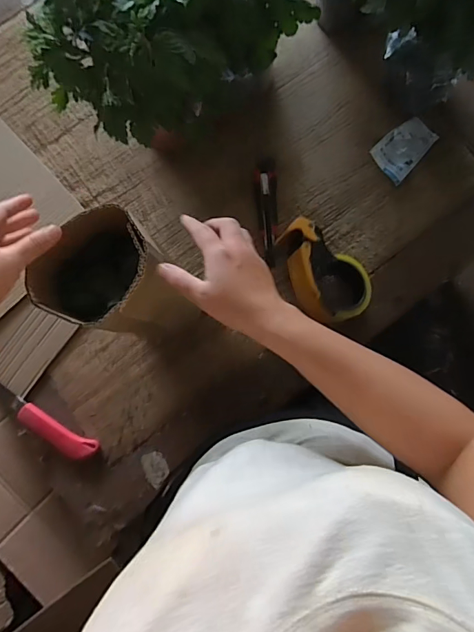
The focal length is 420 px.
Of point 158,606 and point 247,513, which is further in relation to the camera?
point 247,513

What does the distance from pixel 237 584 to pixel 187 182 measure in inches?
25.55

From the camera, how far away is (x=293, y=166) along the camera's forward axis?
728mm

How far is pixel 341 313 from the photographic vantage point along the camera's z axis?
2.111 feet

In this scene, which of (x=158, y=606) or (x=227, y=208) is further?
(x=227, y=208)

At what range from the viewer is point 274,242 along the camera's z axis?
0.72m

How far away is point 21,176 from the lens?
77.9cm

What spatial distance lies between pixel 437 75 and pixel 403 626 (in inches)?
27.63

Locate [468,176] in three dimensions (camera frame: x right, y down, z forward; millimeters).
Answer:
(408, -249, 694)

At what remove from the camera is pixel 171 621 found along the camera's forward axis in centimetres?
20.3

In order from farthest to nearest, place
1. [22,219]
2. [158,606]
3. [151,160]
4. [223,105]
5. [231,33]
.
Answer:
[151,160] → [223,105] → [231,33] → [22,219] → [158,606]

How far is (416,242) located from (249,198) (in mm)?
301

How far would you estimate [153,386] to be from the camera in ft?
2.40

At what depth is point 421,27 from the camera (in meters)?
0.51

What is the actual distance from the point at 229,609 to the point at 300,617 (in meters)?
0.03

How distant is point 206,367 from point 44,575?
42.0 centimetres

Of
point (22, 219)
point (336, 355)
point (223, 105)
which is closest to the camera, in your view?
point (336, 355)

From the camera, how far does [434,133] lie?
2.298 feet

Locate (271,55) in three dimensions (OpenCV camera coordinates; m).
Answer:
(0.056, -0.426, 0.637)

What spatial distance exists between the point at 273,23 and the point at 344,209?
0.31 meters

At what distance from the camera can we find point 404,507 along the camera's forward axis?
218 mm

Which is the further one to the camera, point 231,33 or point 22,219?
point 231,33

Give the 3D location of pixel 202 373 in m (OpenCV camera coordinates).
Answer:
(-0.053, 0.086, 0.708)
